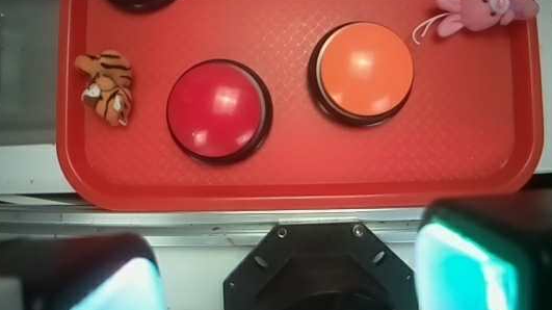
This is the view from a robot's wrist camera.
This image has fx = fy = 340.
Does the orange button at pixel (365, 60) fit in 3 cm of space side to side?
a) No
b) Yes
a
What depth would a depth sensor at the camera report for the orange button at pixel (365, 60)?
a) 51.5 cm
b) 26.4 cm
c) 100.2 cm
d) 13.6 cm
b
